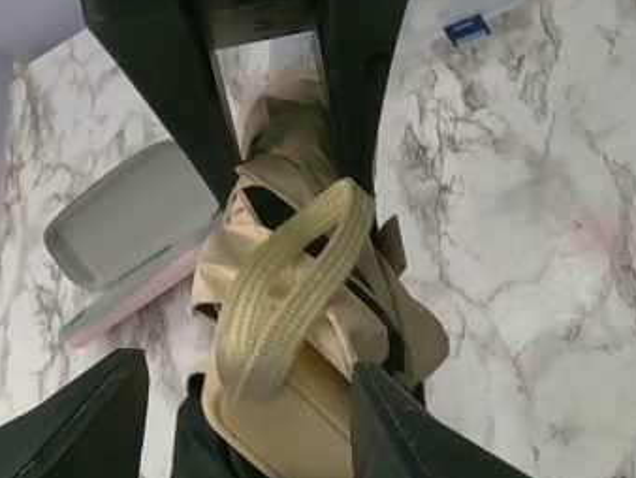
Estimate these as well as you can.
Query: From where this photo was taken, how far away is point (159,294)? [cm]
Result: 60.5 cm
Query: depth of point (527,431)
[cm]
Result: 44.2 cm
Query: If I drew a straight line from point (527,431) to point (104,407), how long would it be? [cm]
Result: 37.9 cm
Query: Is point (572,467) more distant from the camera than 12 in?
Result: Yes
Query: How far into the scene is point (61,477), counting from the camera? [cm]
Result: 8.7 cm
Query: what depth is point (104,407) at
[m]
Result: 0.110 m
